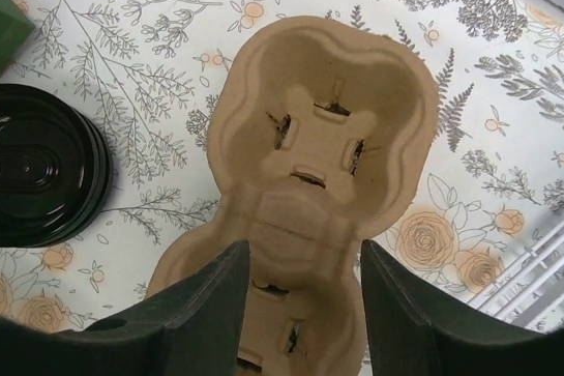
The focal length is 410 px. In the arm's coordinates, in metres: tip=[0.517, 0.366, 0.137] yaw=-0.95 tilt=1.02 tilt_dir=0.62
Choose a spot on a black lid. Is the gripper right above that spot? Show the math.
Black lid: at (43, 157)
Where the gripper would land: (304, 252)
Error right in the image ≈ -0.154 m
Error up in the image ≈ 0.054 m
Image right, in the arm's axes = (cos(yaw), sin(yaw)) = (cos(-0.95), sin(-0.95)) = (0.582, -0.813)
Image up, in the arm's axes = (-sin(yaw), cos(yaw)) = (0.813, 0.582)
Move = error right * image right + error up * image up = -0.154 * (0.582, -0.813) + 0.054 * (0.813, 0.582) = (-0.046, 0.157) m
Target = tip + move = (0.517, 0.366) + (-0.046, 0.157) = (0.471, 0.523) m
Length of the move = sqrt((-0.046)^2 + 0.157^2) = 0.164 m
Lined up (within 0.02 m)? 0.164 >= 0.02, so no
